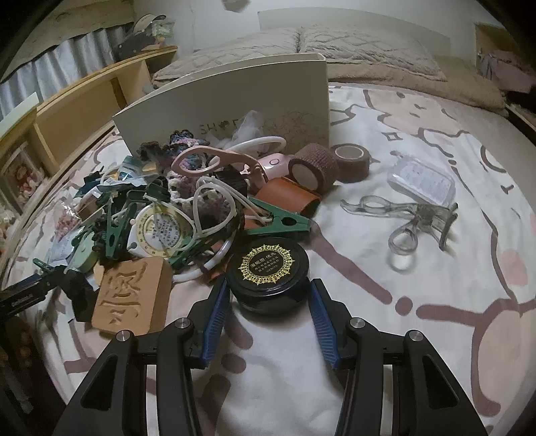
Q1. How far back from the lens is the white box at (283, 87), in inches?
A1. ~6.6 in

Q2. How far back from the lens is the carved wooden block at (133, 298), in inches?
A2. ~4.6 in

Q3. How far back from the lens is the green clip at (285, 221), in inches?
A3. ~5.9 in

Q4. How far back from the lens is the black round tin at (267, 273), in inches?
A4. ~4.3 in

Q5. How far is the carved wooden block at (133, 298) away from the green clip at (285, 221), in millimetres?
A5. ~124 mm

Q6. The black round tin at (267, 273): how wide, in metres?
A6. ~0.044 m

